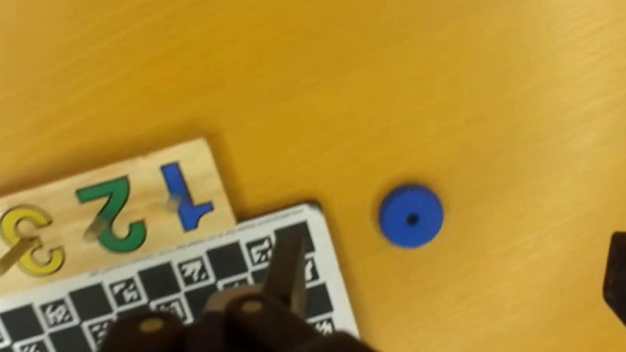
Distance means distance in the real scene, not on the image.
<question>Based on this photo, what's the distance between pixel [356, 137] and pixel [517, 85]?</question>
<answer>9.7 centimeters</answer>
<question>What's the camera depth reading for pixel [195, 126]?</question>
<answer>31.1 centimeters</answer>
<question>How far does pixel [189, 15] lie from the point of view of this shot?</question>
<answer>29.3 centimeters</answer>
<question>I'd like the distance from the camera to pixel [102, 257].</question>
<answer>32.2 centimeters</answer>
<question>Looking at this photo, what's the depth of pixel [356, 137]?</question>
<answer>31.9 centimeters</answer>
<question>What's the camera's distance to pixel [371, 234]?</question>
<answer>33.8 centimeters</answer>
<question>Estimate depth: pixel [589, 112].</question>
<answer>32.3 centimeters</answer>
